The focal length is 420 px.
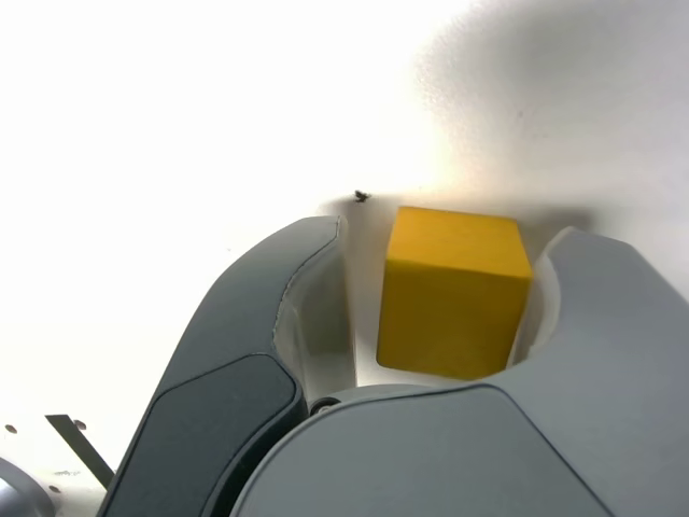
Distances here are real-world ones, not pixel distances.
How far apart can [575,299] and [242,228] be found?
0.405ft

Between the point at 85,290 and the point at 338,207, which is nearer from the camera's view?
the point at 338,207

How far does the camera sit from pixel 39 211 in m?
0.18

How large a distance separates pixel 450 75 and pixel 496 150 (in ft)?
0.09

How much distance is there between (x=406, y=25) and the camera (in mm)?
120

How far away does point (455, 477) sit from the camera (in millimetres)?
51

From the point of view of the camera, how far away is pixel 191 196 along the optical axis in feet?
0.54

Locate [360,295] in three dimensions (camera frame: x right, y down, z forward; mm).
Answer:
(8, 15, 170)

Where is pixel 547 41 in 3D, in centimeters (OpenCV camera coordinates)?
(5.7, -6.0, 11.5)

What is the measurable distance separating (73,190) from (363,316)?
0.13 meters

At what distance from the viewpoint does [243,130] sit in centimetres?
14.6

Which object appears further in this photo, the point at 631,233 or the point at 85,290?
the point at 85,290

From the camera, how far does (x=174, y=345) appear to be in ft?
0.68

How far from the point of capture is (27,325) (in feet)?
0.74

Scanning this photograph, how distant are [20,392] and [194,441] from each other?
27.0 cm

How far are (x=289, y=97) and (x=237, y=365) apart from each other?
0.314ft

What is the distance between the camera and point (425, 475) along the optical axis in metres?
0.05

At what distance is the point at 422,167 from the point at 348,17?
0.166 feet

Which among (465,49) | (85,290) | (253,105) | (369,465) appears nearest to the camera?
(369,465)

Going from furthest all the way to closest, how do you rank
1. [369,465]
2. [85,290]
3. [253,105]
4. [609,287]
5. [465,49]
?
[85,290], [253,105], [465,49], [609,287], [369,465]

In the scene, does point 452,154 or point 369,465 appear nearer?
point 369,465

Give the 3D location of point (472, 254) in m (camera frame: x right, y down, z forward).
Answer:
(0.036, -0.001, 0.116)

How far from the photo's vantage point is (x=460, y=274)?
11.0 centimetres
